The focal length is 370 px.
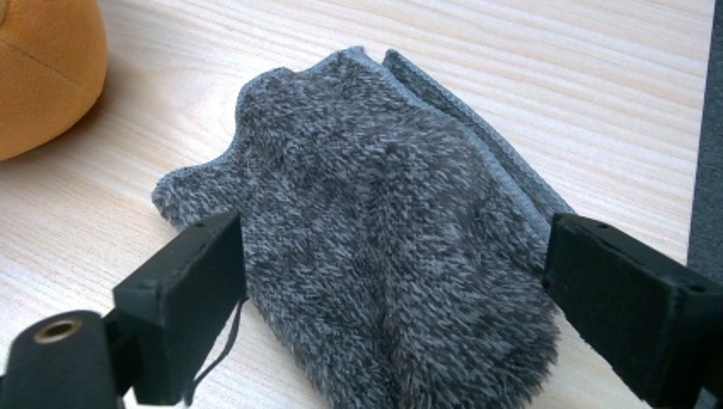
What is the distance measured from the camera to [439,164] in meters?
0.13

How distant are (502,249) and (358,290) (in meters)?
0.05

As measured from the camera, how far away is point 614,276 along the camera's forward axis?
0.243ft

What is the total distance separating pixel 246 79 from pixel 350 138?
91mm

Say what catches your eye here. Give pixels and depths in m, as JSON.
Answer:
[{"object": "grey fuzzy cloth", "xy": [384, 247], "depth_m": 0.129}]

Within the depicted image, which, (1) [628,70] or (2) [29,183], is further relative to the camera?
(1) [628,70]

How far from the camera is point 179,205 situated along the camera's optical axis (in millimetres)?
146

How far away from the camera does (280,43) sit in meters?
0.21

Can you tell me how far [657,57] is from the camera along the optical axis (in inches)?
7.87

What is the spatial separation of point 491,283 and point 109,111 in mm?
201

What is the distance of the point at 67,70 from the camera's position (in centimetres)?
15.9

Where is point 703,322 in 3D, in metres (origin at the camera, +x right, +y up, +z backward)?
(0.056, -0.020, -0.061)

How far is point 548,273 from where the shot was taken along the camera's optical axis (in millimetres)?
96

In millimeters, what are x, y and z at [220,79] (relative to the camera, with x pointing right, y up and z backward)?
(-75, 67, -199)

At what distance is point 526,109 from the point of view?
7.39 inches

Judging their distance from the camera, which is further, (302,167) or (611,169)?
(611,169)

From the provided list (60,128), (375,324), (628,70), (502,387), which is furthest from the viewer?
(628,70)

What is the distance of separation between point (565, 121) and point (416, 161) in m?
0.10
